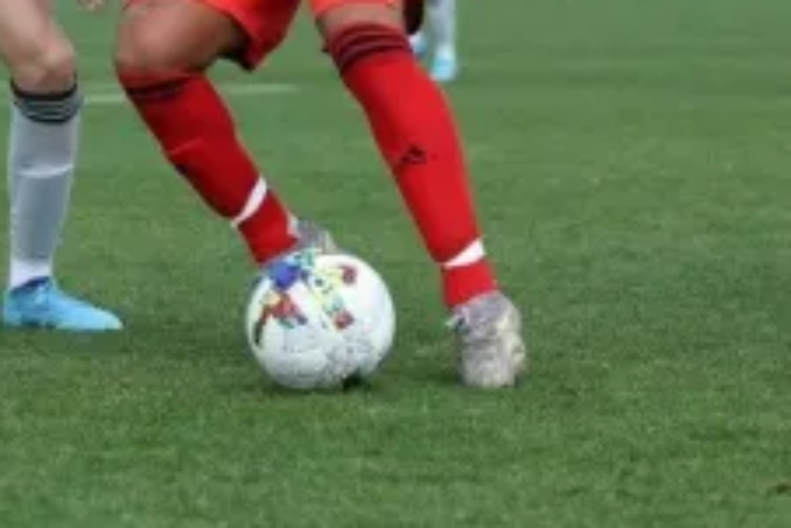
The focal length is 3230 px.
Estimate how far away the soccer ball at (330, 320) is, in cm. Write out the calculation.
Edges: (244, 319), (396, 319)
Real size ≈ 32.0 cm
Size in pixels = 396 - 244 = 152 px
Distance from the camera = focal length × real size / size in pixels = 3230 × 32.0 / 152 = 680.0 cm
